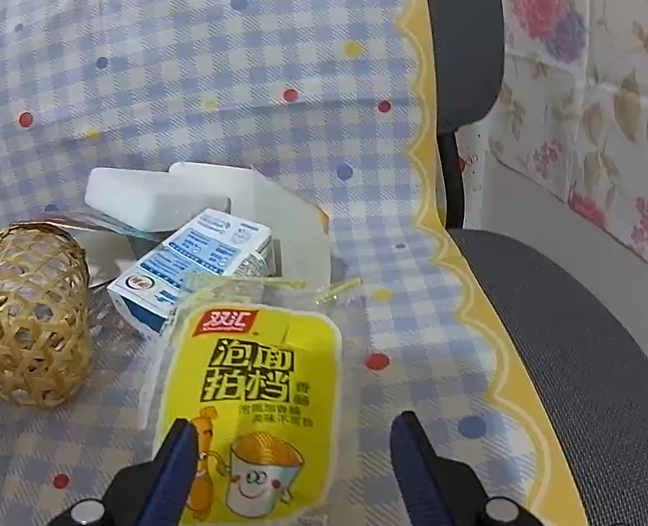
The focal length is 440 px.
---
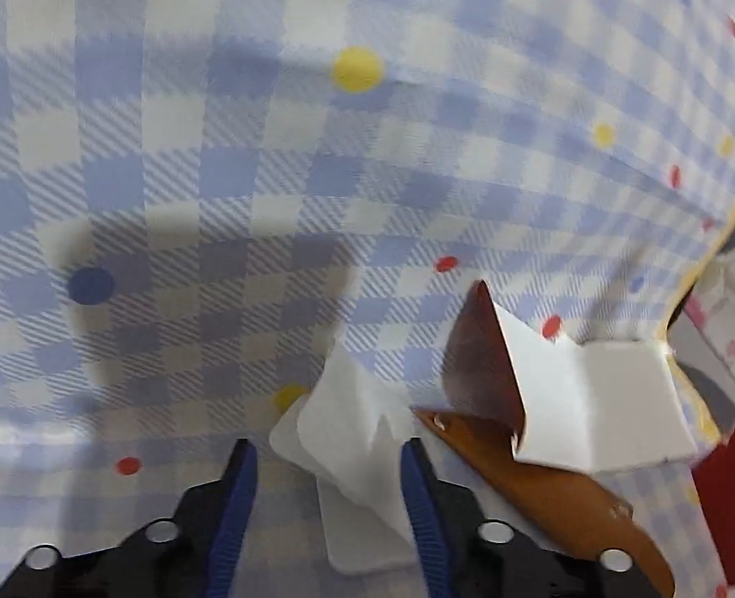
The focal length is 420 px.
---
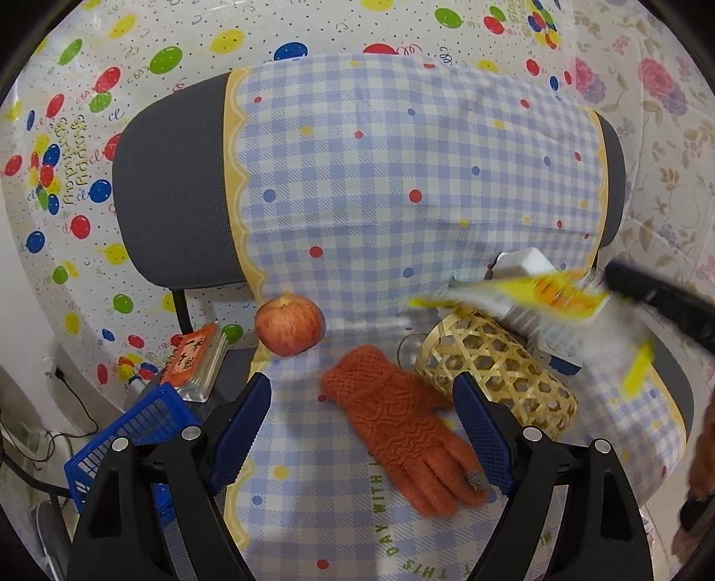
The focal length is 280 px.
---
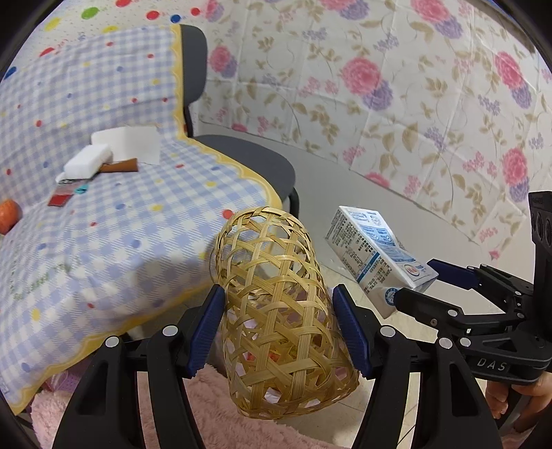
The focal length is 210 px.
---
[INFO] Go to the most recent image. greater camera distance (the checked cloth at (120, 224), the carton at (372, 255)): checked cloth
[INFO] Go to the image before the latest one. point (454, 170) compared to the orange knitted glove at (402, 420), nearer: orange knitted glove at (402, 420)
